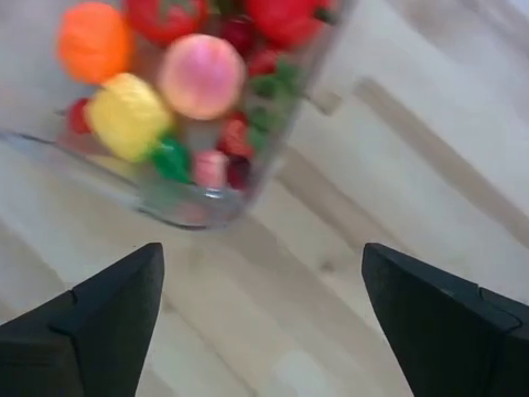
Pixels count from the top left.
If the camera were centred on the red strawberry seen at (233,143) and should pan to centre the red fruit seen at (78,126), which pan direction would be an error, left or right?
right
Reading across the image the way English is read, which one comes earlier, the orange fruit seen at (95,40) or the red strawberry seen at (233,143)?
the orange fruit
